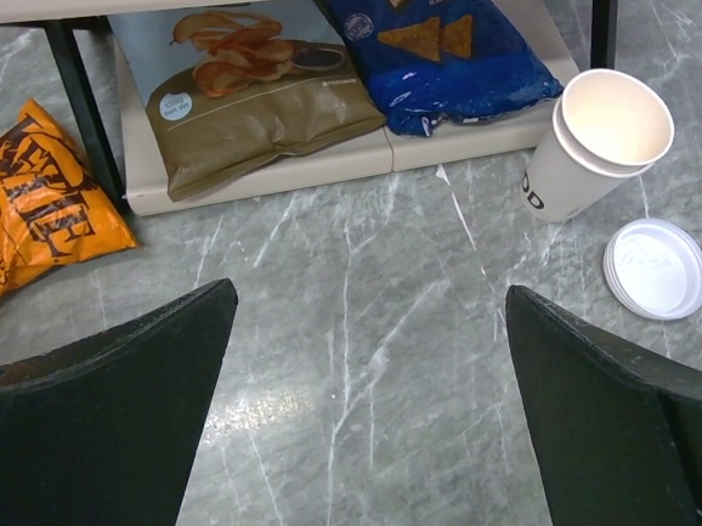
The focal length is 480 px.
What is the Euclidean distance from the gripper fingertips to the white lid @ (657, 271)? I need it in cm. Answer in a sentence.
From the end effector fingertips to the white lid @ (657, 271) it is 37.9 cm.
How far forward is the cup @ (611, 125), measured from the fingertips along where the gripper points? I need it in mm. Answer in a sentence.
Ignoring sideways offset, the cup @ (611, 125) is ahead of the fingertips along the gripper's axis by 232 mm.
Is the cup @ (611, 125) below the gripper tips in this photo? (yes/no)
No.
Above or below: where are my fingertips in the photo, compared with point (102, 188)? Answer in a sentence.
In the photo, the fingertips are below point (102, 188).
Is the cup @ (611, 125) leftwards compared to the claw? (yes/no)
no
